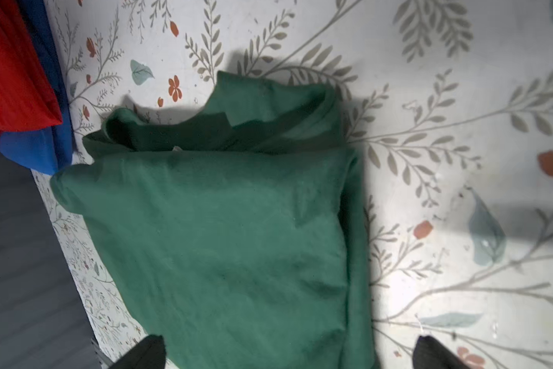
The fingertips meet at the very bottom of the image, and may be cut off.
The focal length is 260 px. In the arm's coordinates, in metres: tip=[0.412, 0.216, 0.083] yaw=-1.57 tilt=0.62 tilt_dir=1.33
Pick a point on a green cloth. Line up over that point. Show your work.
Green cloth: pixel (225, 224)
Going straight down, the gripper lands at: (344, 277)
Offset right in the image ≈ -0.073 m
Offset up in the image ≈ 0.016 m
Image right, in the arm's axes = (cos(yaw), sin(yaw)) = (cos(-1.57), sin(-1.57)) = (0.001, -1.000)
Image up, in the arm's axes = (-sin(yaw), cos(yaw)) = (1.000, 0.001)
Move = offset right · image right + offset up · image up = -0.073 · (0.001, -1.000) + 0.016 · (1.000, 0.001) = (0.016, 0.073) m
Goal = tip + move = (0.412, 0.216) + (0.016, 0.073) = (0.428, 0.289) m
Length of the move = √(0.016² + 0.073²) = 0.075 m
Lined up to begin with (within 0.02 m)? 0.075 ≥ 0.02, so no
